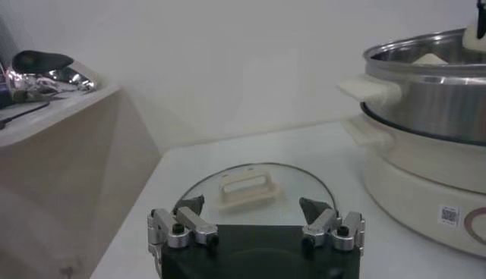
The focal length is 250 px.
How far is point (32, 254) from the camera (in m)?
0.905
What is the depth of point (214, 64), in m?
0.618
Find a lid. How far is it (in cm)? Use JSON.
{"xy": [252, 192], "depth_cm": 41.2}
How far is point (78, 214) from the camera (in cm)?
82.1
